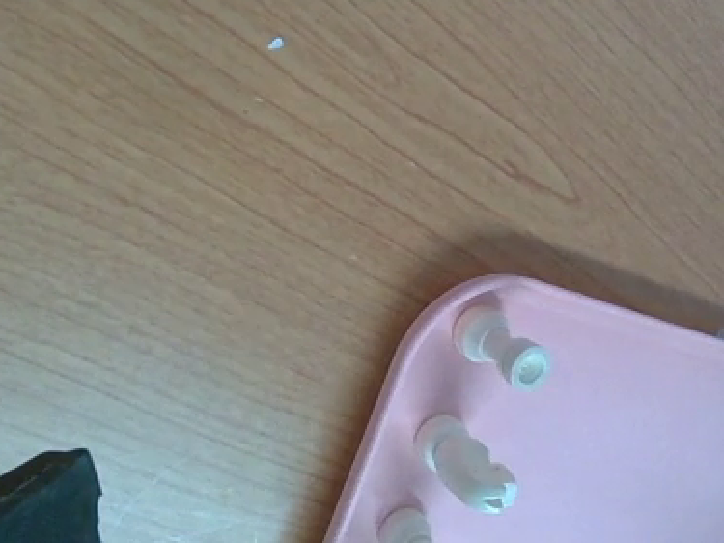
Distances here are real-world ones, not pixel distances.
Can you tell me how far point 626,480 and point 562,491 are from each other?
1.19 inches

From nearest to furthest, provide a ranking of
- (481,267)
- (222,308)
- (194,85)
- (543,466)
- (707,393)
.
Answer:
(194,85) → (222,308) → (481,267) → (543,466) → (707,393)

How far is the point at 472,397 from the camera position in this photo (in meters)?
0.24

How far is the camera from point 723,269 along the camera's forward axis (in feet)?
0.90

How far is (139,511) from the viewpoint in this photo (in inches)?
8.41

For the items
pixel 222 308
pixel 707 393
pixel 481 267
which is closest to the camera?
pixel 222 308

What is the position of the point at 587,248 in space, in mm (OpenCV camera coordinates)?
(75, -8, 245)

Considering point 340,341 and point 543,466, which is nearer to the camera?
point 340,341

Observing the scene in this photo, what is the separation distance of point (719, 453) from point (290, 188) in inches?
8.45

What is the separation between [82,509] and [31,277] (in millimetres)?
102

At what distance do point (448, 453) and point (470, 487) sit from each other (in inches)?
0.65

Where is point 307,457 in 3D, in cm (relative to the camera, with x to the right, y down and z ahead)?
(-1.5, 5.4, 22.9)

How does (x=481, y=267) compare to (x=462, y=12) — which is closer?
(x=462, y=12)

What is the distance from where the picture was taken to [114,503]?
21.0cm

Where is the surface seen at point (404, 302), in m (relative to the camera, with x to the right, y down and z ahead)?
(0.013, 0.009, 0.225)

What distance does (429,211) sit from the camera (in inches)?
8.63

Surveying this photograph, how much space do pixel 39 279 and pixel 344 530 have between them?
0.372ft

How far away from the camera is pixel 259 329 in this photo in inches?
8.29

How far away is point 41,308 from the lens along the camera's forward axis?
18.8 centimetres

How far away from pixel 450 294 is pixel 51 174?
10.8cm

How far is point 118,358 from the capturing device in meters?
0.20

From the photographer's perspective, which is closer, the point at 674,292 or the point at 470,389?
the point at 470,389

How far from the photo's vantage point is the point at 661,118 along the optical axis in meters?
0.24
